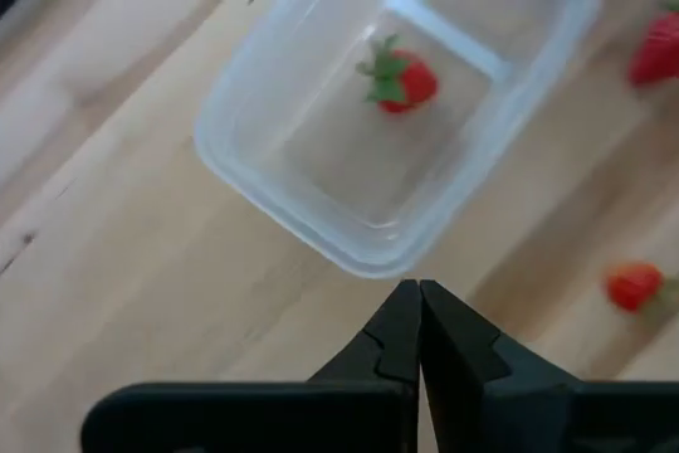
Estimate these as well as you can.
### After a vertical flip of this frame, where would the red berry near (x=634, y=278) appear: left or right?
right

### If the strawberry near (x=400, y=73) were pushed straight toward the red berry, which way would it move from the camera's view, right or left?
right

